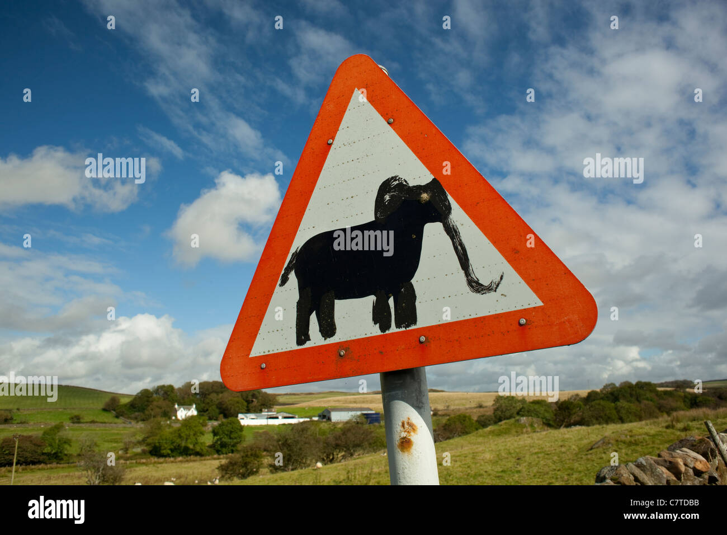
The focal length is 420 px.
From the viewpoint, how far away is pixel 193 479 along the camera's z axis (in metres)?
28.1

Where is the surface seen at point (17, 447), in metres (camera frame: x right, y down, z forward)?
(-21.03, 10.93, 25.44)

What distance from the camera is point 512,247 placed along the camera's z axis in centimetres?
149

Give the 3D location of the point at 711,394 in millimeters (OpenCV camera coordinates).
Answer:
(26175, 9566, 31453)

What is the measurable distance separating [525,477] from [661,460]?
224 cm

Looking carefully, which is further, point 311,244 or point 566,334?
point 311,244

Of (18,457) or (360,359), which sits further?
(18,457)

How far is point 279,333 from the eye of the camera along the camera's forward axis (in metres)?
1.72

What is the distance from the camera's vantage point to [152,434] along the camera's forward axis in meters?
47.9

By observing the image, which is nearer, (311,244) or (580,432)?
(311,244)

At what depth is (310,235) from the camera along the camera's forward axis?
179 centimetres

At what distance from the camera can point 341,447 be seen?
29328 mm

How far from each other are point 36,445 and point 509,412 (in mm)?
38466

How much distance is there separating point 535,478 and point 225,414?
190 feet

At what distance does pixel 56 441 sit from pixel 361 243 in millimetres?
43243

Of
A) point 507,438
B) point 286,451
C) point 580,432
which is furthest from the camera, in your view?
point 286,451

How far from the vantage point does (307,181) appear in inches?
74.3

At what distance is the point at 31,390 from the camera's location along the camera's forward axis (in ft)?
20.8

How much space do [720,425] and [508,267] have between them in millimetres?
13029

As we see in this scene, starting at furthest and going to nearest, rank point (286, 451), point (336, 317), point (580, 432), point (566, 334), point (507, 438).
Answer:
1. point (286, 451)
2. point (507, 438)
3. point (580, 432)
4. point (336, 317)
5. point (566, 334)

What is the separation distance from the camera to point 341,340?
1587 millimetres

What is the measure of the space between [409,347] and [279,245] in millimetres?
750

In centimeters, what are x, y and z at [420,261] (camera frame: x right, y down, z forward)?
(21, -2, 155)
